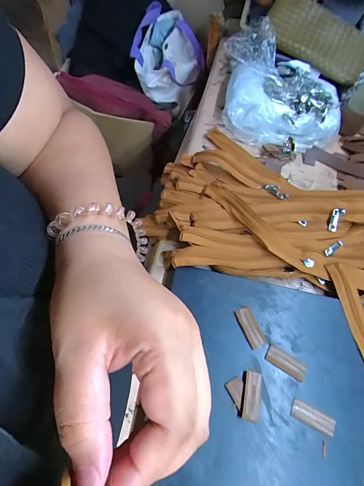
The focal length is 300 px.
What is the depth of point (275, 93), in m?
0.47
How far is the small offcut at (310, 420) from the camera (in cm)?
32.9
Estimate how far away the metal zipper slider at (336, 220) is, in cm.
44.1
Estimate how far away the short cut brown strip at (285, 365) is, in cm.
35.1
